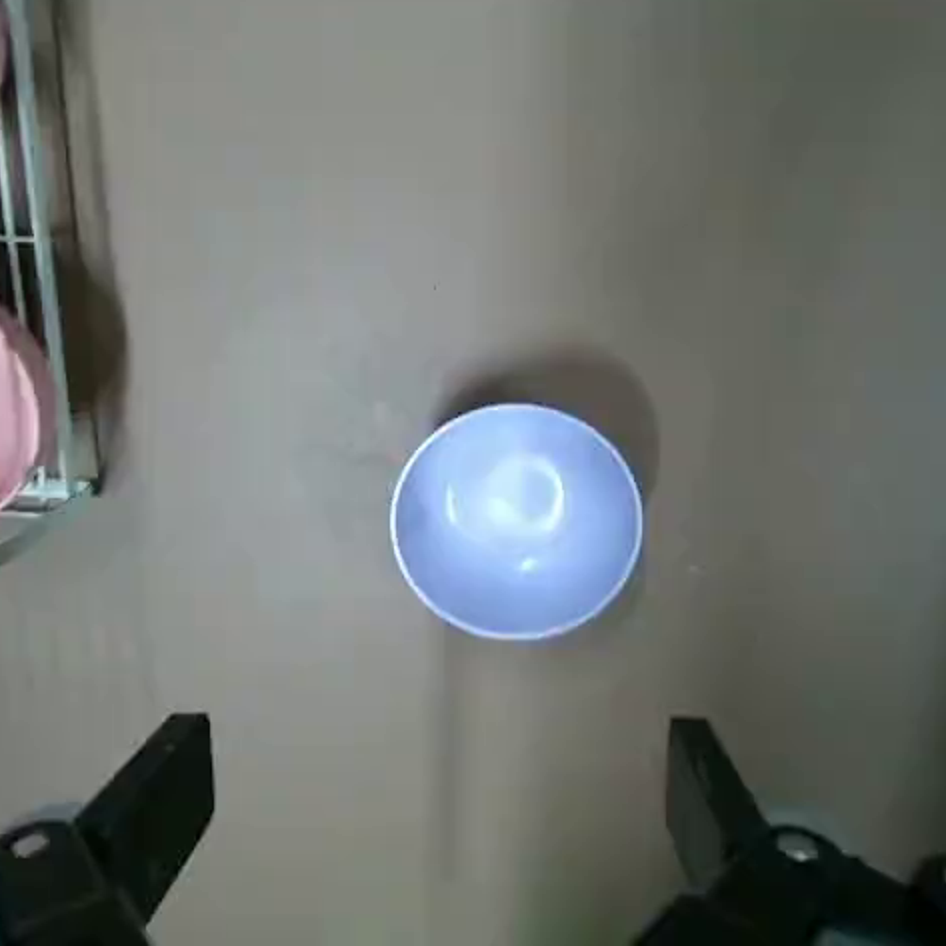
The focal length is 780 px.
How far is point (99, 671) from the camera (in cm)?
52.1
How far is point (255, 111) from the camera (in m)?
0.414
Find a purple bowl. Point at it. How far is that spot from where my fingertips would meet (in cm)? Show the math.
Where the fingertips would meet: pixel (444, 729), depth ≈ 15.6 cm
Purple bowl: pixel (519, 521), depth ≈ 46.7 cm
Forward = object depth − fingertip depth = 46.7 − 15.6 = 31.1 cm
Right of the fingertips ≈ 2.8 cm
Down from the fingertips ≈ -2.4 cm
Total distance = √(forward² + right² + down²) = √(31.1² + 2.8² + (-2.4)²) = 31.3 cm
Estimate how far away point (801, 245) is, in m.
0.424
